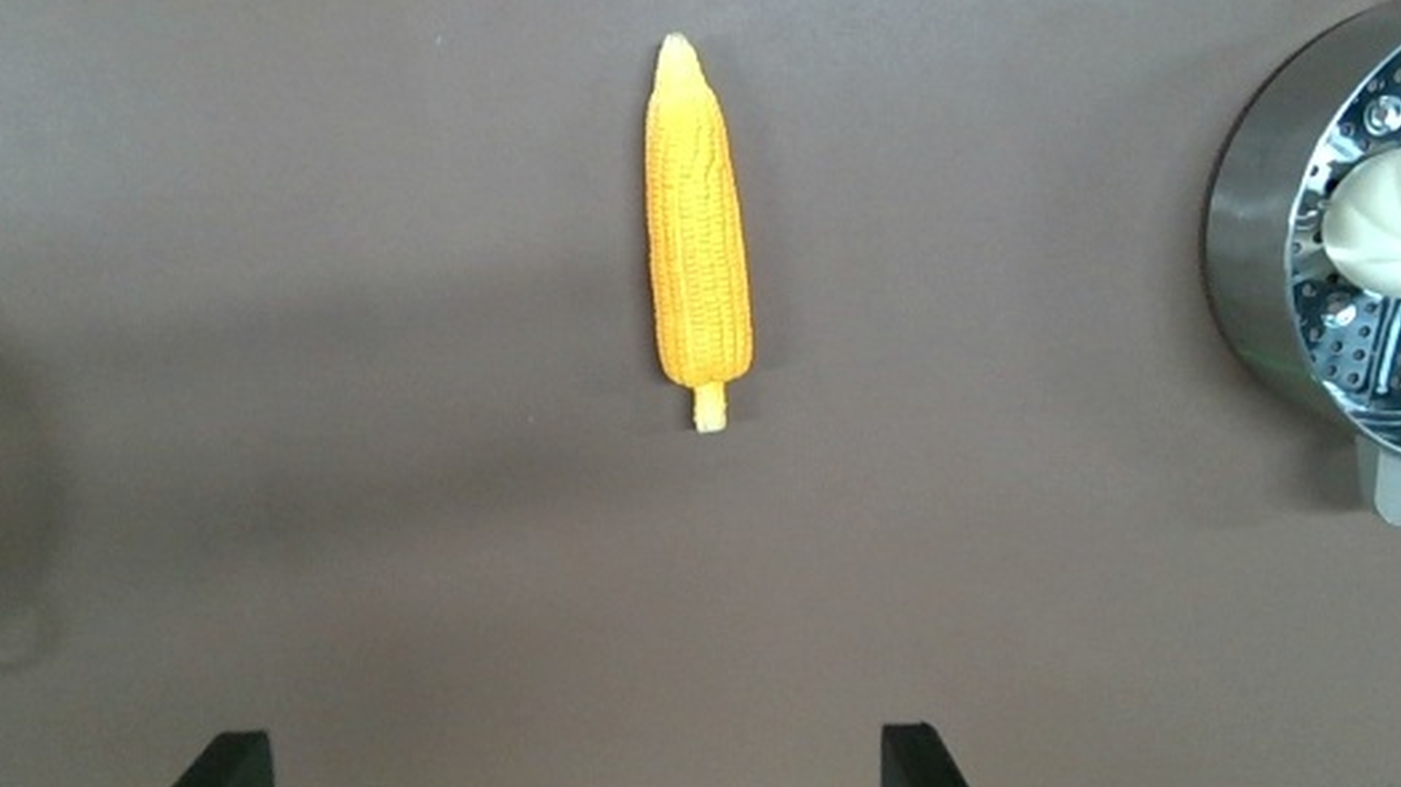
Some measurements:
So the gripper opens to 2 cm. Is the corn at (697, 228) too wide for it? yes
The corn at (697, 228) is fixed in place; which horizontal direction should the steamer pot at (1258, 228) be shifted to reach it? left
